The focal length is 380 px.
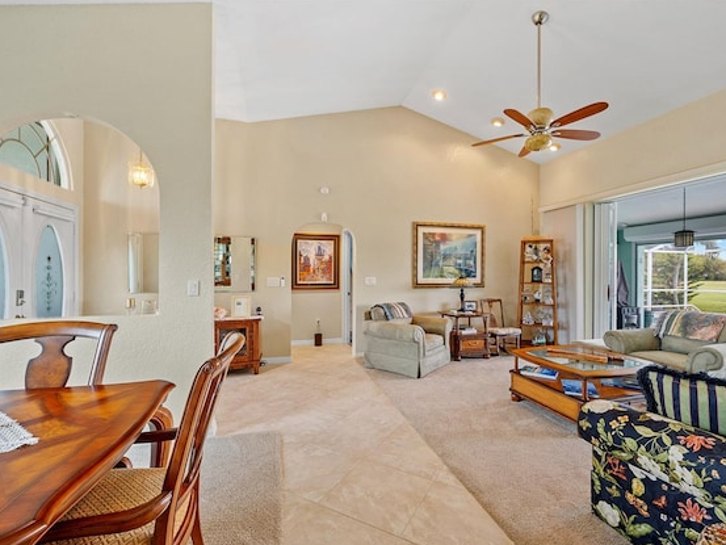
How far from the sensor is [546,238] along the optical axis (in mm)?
6007

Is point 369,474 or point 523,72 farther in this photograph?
point 523,72

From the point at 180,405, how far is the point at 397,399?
1948 millimetres

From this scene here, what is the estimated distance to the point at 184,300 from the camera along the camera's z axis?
298cm

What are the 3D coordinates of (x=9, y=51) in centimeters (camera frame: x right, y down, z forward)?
(-254, -159, 290)

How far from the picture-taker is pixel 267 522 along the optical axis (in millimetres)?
1984

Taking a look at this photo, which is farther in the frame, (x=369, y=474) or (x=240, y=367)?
(x=240, y=367)

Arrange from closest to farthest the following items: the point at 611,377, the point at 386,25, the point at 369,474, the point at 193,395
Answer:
1. the point at 193,395
2. the point at 369,474
3. the point at 611,377
4. the point at 386,25

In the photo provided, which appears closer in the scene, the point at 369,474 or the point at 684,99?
the point at 369,474

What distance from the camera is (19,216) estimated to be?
3.66 metres

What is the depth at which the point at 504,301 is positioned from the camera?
6.32 metres

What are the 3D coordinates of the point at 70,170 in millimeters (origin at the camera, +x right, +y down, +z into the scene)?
(-3246, -1141, 4441)

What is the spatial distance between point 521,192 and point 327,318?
405cm

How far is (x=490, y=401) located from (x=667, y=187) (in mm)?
3258

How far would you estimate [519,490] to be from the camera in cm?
219

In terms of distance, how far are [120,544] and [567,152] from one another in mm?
6496

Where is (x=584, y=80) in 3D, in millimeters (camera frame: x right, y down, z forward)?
(2430, -2093, 4038)

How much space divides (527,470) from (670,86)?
4.03 metres

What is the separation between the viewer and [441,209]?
6.06 metres

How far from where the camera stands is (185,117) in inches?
118

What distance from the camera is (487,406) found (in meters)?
3.55

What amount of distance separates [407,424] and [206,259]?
6.90 ft

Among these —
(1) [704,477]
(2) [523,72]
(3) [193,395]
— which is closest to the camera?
(3) [193,395]
